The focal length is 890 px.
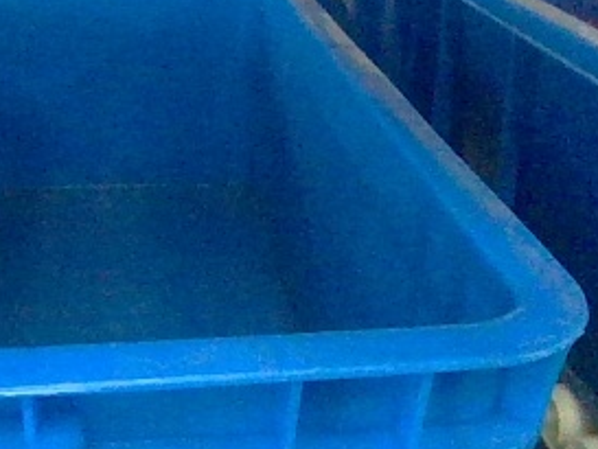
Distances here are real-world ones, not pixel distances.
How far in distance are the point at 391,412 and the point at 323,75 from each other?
0.741ft

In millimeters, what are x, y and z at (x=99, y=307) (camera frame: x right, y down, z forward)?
(-108, 45, 478)

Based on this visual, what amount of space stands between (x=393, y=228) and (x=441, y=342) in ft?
0.373

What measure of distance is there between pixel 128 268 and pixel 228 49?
0.515 ft

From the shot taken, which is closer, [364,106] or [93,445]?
[93,445]

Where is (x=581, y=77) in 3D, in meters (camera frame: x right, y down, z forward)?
(0.122, -0.065, 0.402)

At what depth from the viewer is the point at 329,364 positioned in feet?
0.573

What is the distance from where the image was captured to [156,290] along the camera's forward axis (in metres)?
0.495

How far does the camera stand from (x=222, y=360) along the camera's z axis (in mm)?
173

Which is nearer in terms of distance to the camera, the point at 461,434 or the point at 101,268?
the point at 461,434

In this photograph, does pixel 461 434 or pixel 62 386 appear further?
pixel 461 434

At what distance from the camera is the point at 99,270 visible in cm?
50.6

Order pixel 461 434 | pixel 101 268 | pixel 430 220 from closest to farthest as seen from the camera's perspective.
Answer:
pixel 461 434 → pixel 430 220 → pixel 101 268

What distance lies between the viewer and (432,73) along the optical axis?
0.589 meters

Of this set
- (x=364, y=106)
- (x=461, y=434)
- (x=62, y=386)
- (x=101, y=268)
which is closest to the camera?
(x=62, y=386)

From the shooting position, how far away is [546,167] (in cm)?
44.7

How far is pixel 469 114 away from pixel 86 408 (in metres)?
0.400

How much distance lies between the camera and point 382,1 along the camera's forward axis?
0.687 metres

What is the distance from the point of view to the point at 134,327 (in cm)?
46.5

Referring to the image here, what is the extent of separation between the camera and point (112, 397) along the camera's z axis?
171mm

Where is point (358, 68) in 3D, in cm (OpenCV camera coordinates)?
(2.3, -6.2, 35.1)

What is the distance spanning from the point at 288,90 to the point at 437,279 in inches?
9.10

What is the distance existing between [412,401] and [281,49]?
1.054ft
